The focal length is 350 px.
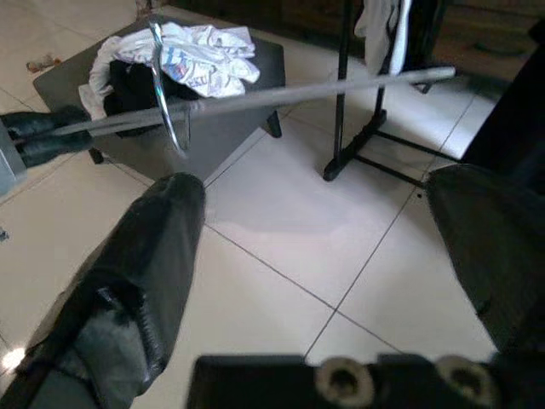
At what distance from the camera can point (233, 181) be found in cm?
117.1

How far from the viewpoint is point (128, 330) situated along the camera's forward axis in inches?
2.52

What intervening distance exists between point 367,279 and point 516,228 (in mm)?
897

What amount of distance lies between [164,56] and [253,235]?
53.6 cm

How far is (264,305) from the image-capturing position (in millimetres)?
896

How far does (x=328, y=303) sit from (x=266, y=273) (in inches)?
7.30

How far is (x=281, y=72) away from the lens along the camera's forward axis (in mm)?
1039

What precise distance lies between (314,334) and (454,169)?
82.3cm

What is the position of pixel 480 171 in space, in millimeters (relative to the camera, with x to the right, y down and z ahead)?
(55, -8, 90)

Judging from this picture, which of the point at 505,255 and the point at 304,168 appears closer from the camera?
the point at 505,255

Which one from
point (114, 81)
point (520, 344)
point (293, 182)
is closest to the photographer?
point (520, 344)

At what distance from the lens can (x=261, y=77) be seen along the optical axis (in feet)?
3.153

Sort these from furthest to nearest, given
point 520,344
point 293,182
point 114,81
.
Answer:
point 293,182
point 114,81
point 520,344

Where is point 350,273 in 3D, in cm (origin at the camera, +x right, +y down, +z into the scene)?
(21.4, 19.9, 93.1)

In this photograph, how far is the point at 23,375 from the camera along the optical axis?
2.14 inches

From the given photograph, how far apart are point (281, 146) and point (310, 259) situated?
1.549ft

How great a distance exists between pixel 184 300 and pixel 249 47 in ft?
3.244

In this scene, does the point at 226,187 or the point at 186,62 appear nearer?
the point at 186,62

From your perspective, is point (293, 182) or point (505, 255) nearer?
point (505, 255)

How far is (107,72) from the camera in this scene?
0.848 m

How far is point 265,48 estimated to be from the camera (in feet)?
3.300

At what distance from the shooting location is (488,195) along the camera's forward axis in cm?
7.9

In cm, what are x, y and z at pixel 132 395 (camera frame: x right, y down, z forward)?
(-2.8, 3.9, 6.7)
